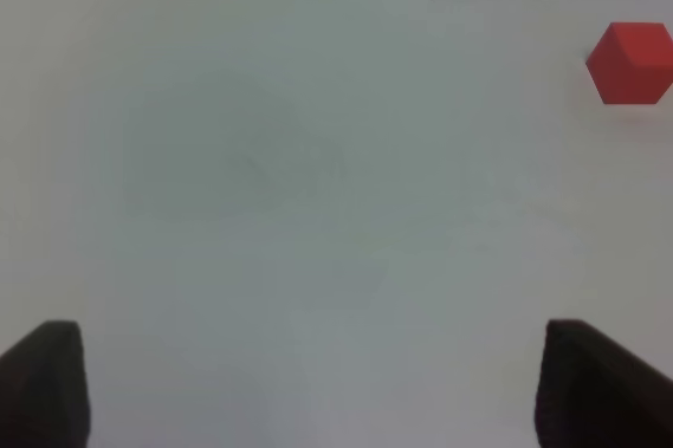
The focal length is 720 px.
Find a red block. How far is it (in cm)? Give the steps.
Pixel: (632, 63)
Endpoints: (629, 23), (629, 104)
Size in the image = 104 - 23 = 81 px
True size ≈ 5.5 cm
Depth = focal length × true size / size in the image = 720 × 5.5 / 81 = 48.9 cm
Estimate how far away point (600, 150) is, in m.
0.47
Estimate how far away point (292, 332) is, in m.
0.37
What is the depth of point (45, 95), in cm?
45.6
